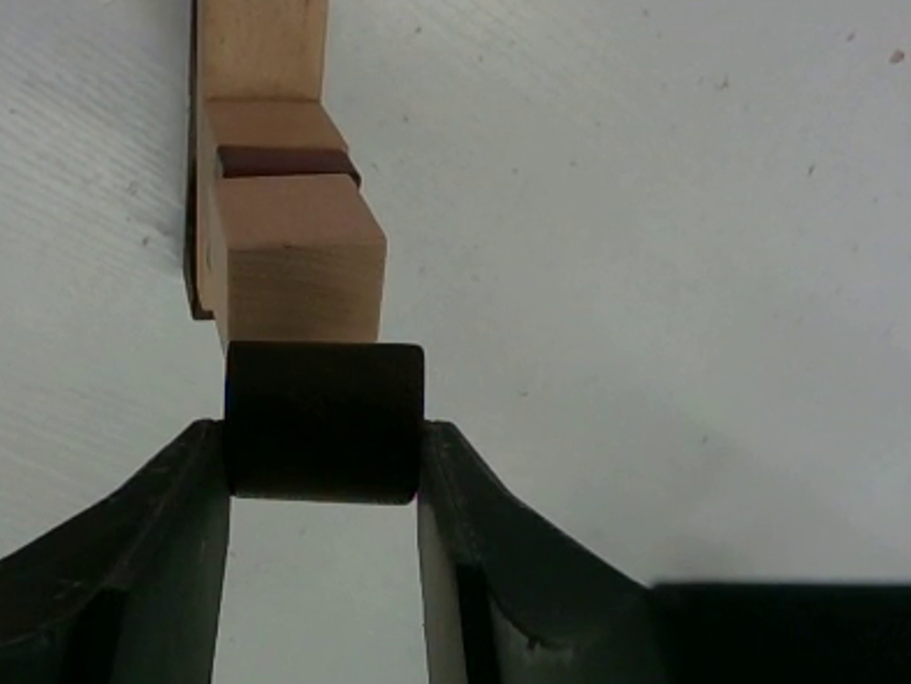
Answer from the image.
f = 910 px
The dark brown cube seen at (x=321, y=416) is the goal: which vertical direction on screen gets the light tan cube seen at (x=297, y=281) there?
down

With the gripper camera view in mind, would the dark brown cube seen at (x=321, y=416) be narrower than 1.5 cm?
No

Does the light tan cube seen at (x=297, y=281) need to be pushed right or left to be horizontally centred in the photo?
right

